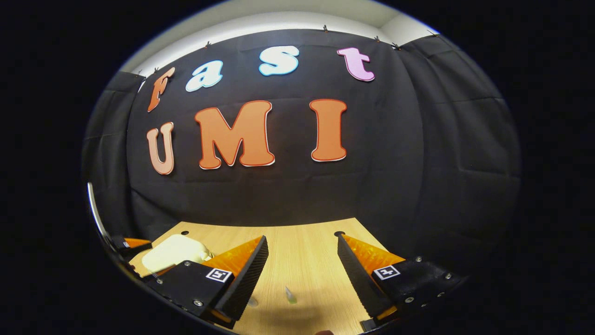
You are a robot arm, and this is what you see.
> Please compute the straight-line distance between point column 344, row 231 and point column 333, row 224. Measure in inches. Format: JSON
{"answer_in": 3.3}
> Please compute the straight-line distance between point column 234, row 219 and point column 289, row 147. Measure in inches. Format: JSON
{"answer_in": 20.3}
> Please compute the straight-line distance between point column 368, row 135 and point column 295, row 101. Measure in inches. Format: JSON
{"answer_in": 14.6}
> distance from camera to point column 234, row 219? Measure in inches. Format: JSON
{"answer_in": 27.6}
